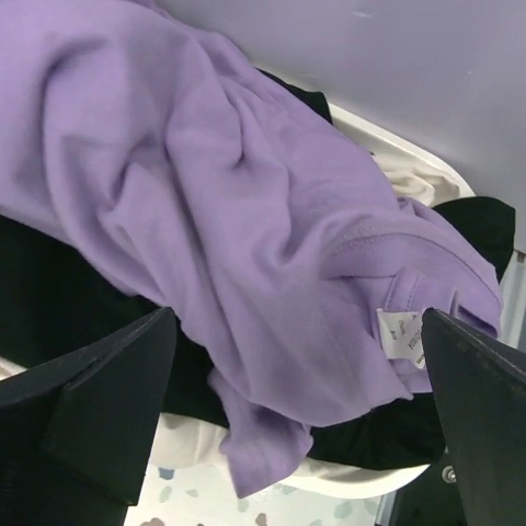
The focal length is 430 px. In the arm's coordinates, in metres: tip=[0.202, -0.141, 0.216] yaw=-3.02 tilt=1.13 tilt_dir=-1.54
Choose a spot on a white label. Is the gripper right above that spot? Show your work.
White label: pixel (399, 328)
Going straight down, the gripper lands at: (284, 331)
Gap right in the picture: about 0.052 m
Gap up in the picture: about 0.003 m
Picture right, in the arm's axes = (cos(yaw), sin(yaw)) = (cos(-3.02), sin(-3.02)) = (-0.993, -0.121)
Picture up, in the arm's axes = (-sin(yaw), cos(yaw)) = (0.121, -0.993)
Move = gap right * picture right + gap up * picture up = 0.052 * (-0.993, -0.121) + 0.003 * (0.121, -0.993) = (-0.051, -0.009) m
New position = tip + move = (0.202, -0.141) + (-0.051, -0.009) = (0.151, -0.150) m
Length of the move = sqrt((-0.051)^2 + (-0.009)^2) = 0.052 m
Lined up (within 0.02 m)? 0.052 >= 0.02, so no
